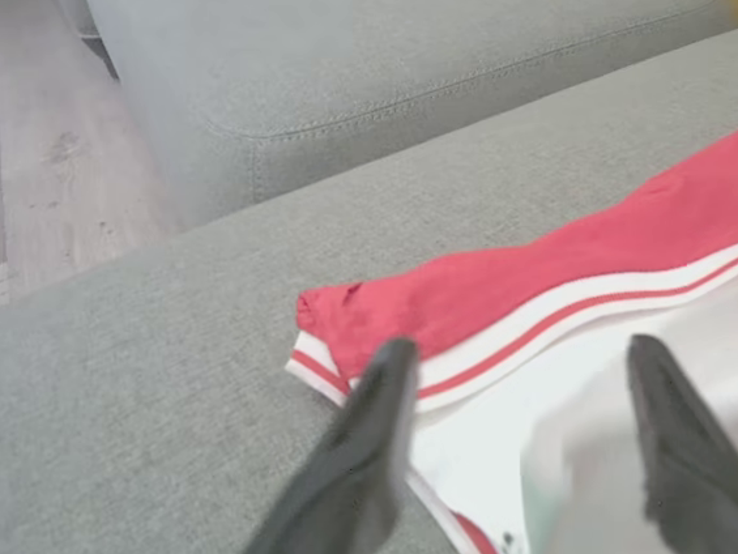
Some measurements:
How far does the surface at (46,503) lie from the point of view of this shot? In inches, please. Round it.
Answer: 8 inches.
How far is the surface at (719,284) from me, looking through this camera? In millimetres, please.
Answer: 177 millimetres.
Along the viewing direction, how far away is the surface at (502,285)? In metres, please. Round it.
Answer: 0.20 metres.
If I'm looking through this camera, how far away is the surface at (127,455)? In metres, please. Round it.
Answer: 0.21 metres.
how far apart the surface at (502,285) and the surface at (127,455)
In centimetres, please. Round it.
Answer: 13 centimetres.
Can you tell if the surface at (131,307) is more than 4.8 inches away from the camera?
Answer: Yes.
